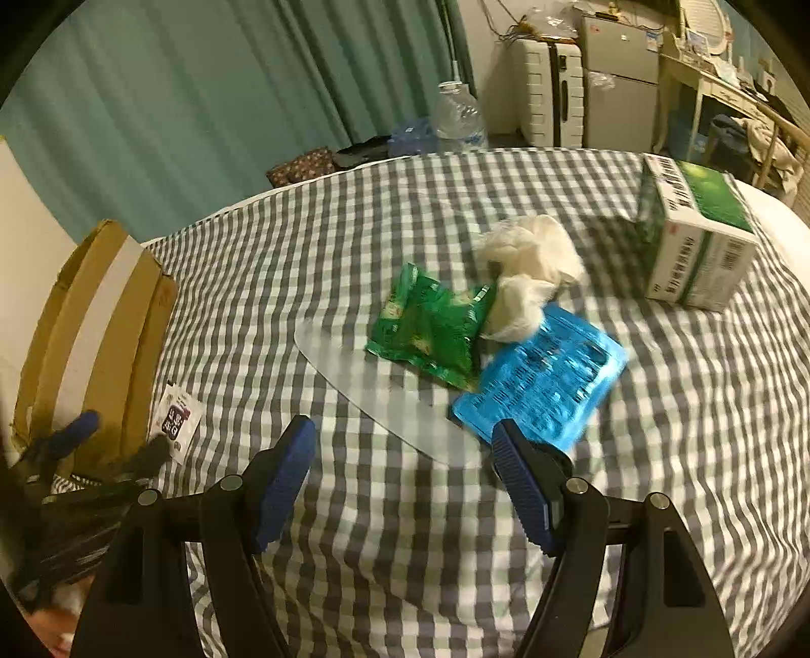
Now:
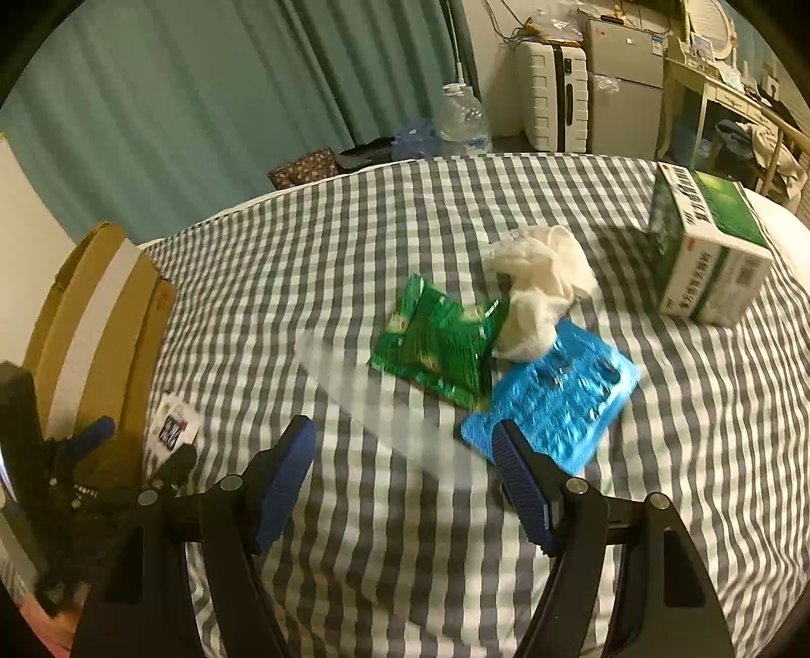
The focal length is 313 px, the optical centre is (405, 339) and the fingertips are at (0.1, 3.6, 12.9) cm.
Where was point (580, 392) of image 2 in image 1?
[568, 373]
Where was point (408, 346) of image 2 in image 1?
[402, 331]
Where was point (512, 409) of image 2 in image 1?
[503, 389]
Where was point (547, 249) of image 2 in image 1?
[534, 237]
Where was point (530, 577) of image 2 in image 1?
[523, 554]
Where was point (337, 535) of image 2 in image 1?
[335, 516]
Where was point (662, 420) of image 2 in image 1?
[651, 400]
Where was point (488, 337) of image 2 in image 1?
[478, 321]
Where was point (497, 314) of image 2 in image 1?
[487, 299]
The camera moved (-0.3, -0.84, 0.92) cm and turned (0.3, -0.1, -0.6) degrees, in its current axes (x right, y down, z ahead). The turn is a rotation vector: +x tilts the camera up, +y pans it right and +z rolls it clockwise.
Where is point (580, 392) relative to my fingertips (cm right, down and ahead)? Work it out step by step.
Match in image 1: (568, 373)
Lens distortion: too large to triangulate
Estimated depth ≈ 15.2 cm
Right of the camera ≈ 9.7 cm
Down from the camera ≈ 2.9 cm
Offset = (right, down, depth) − fingertips = (9.7, 2.9, 15.2) − (0.1, 3.6, 12.9) = (9.6, -0.7, 2.3) cm
If I closed now, would that point be between the fingertips? no
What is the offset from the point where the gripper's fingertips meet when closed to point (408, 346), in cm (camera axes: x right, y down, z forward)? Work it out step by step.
Match in image 1: (402, 331)
Lens distortion: small
Corrected for the turn = (402, 331) rotated by (-0.3, 0.1, 0.6) degrees = (403, 333)
Shift in y = 333 − 346 = -13 px
Pixels from centre = 333 − 339 = -6 px
Depth = (focal length × move down − pixels from centre × move ahead) ÷ shift = (313 × (-0.84) − (-6) × 0.92) ÷ (-13) = (-262.92 − (-5.52)) ÷ (-13) = -257.4 ÷ (-13) = 19.8 cm
Right of the camera = (x − centre x) × depth ÷ focal length = (408 − 405) × 19.8 ÷ 313 = 0.2 cm
Down from the camera = (y − centre y) × depth ÷ focal length = (346 − 339) × 19.8 ÷ 313 = 0.4 cm
Offset = (right, down, depth) − fingertips = (0.2, 0.4, 19.8) − (0.1, 3.6, 12.9) = (0.1, -3.2, 6.9) cm
If I closed now, would that point be between the fingertips? no
